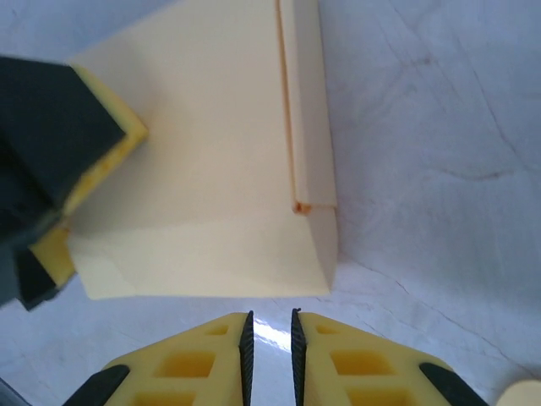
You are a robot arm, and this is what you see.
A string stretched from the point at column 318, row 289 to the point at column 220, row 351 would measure 7cm.
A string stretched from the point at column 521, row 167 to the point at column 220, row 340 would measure 12cm.
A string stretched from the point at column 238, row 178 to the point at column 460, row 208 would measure 9cm.
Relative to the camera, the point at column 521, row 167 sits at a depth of 12cm.
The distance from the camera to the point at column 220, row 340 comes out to 7cm.
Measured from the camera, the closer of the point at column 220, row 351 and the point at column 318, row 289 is the point at column 220, row 351.
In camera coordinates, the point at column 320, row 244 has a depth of 14cm.
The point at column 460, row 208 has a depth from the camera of 13cm.
